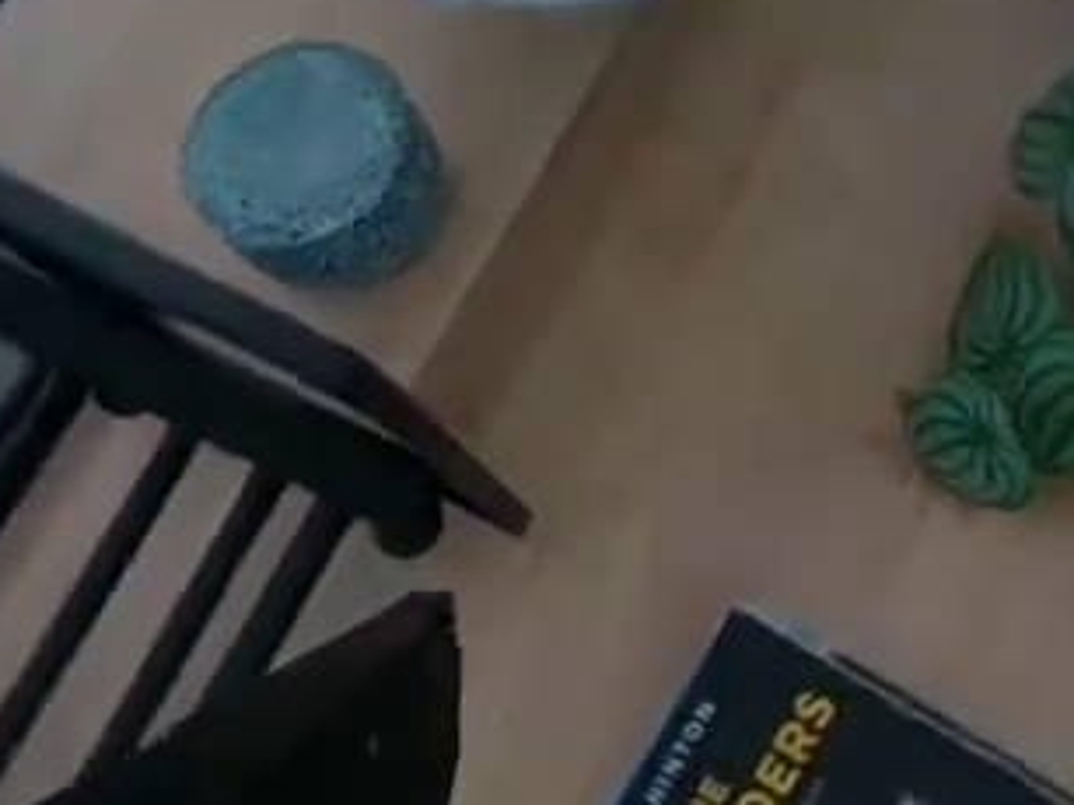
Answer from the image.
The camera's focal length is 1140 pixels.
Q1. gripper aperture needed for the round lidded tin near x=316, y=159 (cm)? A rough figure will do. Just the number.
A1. 7

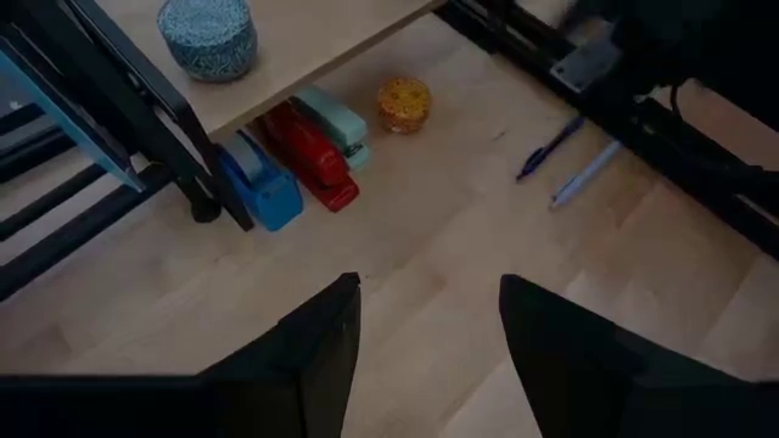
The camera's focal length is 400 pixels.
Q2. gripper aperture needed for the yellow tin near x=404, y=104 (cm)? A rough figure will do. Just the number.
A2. 6

